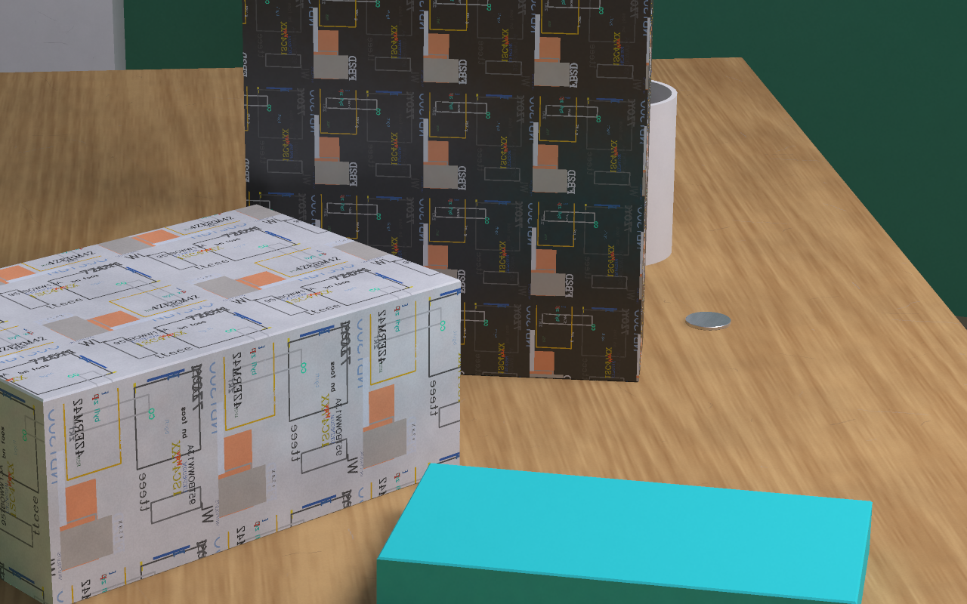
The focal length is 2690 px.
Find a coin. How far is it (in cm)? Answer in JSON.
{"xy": [708, 321], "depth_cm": 142.7}
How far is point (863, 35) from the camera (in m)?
4.109
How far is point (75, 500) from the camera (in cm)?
109.3
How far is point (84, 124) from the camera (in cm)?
178.1
